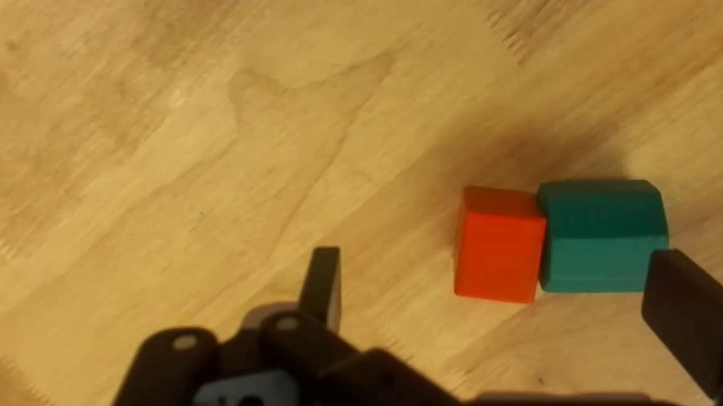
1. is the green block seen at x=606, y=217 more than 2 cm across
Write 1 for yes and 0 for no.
1
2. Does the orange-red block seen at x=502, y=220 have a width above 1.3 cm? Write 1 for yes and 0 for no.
1
